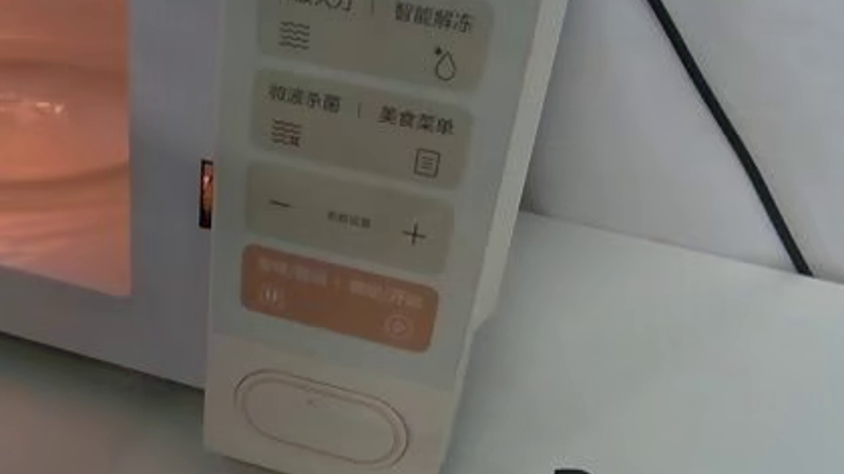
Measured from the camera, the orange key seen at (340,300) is 233 mm away.
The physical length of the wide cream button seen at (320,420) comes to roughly 57 mm.
